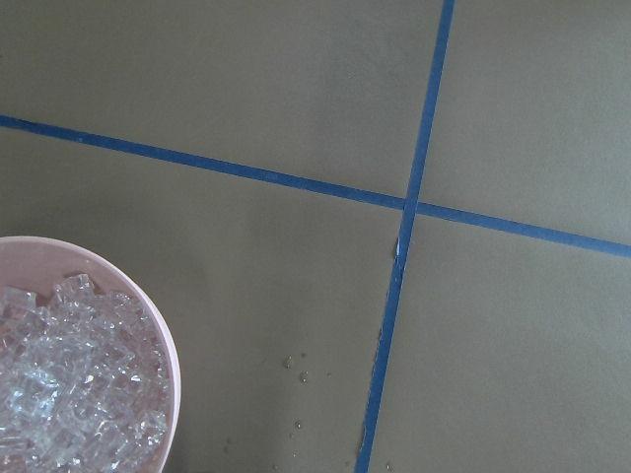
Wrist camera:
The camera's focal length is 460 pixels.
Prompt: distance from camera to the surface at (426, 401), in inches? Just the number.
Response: 14.4

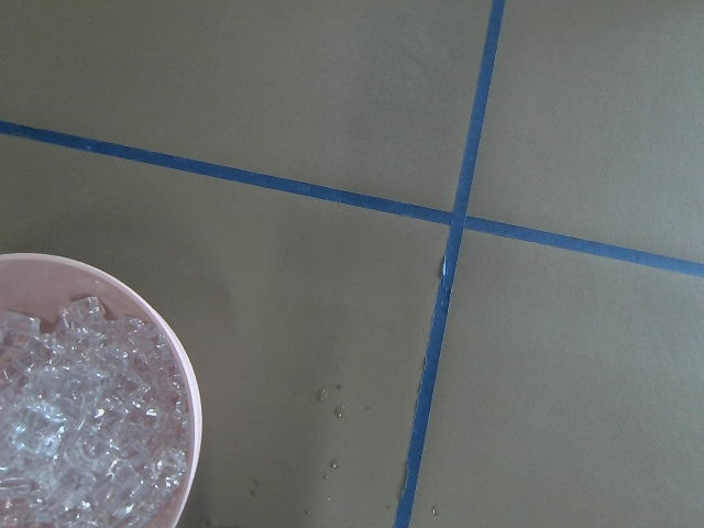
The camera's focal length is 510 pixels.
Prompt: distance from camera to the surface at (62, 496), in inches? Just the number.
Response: 11.9

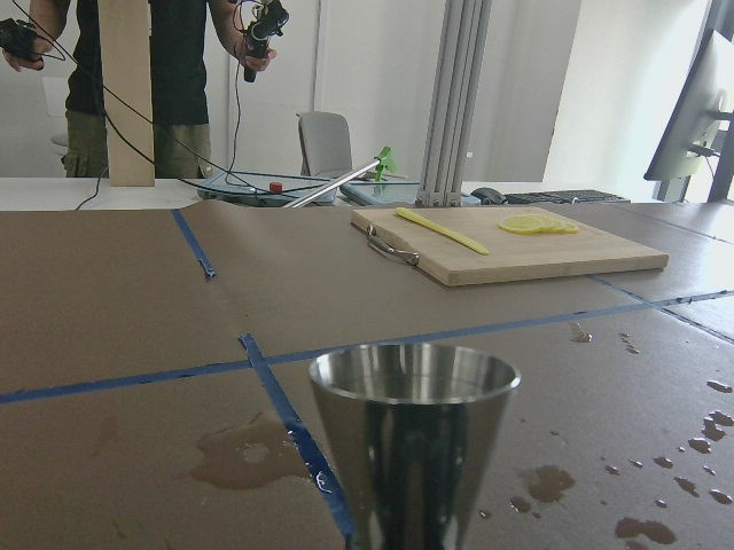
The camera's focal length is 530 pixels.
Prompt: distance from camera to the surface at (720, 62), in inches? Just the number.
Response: 45.3

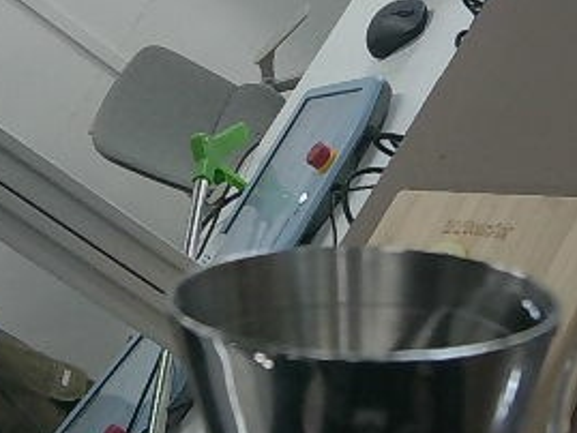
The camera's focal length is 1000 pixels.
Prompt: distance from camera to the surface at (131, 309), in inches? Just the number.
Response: 26.9

